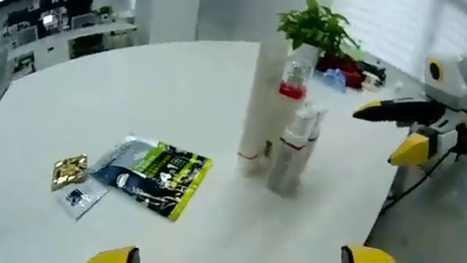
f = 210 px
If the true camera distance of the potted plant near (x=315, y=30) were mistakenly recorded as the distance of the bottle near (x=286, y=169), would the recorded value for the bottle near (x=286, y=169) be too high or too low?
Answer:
too high
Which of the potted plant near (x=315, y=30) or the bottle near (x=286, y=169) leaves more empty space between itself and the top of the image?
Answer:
the bottle
